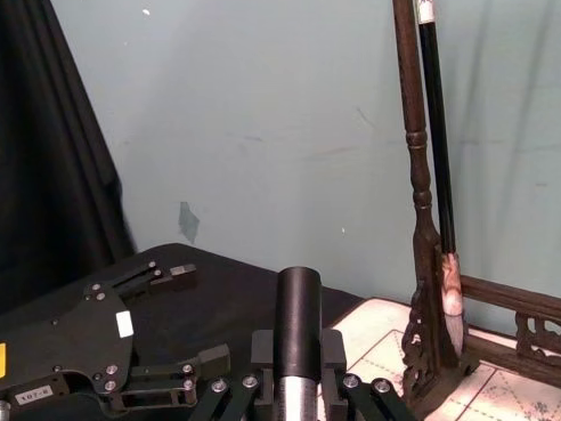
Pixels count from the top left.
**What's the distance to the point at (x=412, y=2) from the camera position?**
239 mm.

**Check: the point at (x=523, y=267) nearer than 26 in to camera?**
Yep.

